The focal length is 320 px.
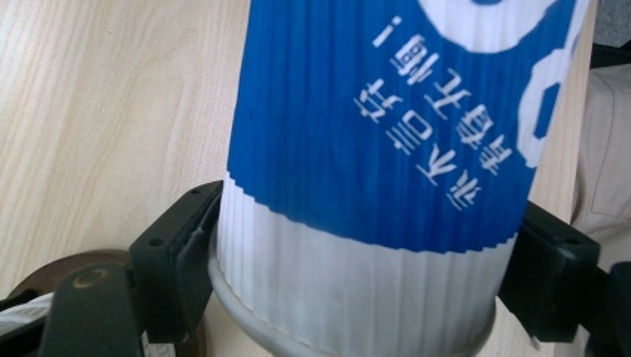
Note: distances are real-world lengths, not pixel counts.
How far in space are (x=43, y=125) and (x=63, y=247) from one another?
0.069 m

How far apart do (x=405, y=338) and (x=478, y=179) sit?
31 mm

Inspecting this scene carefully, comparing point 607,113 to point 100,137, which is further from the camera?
point 607,113

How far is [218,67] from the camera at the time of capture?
185 mm

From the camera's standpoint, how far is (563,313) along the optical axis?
0.201ft

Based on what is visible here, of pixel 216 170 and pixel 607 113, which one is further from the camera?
pixel 607 113

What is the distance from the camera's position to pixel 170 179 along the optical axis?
17.9 centimetres

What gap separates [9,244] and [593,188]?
1.338ft

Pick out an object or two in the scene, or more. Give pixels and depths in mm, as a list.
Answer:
- cup [387,149]: 47 mm

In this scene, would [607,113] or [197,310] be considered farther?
[607,113]

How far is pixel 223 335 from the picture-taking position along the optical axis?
6.81 inches

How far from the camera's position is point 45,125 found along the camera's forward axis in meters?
0.179

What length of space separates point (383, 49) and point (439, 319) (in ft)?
0.152

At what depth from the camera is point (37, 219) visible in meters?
0.175

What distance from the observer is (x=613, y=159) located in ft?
0.878

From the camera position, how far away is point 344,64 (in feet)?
0.147

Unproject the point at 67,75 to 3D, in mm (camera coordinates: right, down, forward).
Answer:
(-141, -59, 182)

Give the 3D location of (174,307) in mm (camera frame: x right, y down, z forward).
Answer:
(-28, 26, 65)
